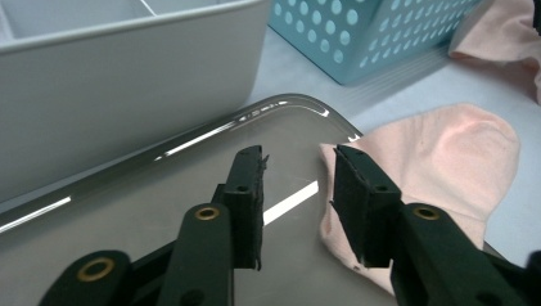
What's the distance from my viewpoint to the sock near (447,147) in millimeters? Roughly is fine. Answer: Roughly 192 millimeters.
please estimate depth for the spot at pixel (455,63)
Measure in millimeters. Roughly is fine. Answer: Roughly 280 millimeters.
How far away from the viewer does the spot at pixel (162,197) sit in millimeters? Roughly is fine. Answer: Roughly 144 millimeters.
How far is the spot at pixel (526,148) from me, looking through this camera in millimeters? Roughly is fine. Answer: Roughly 215 millimeters.
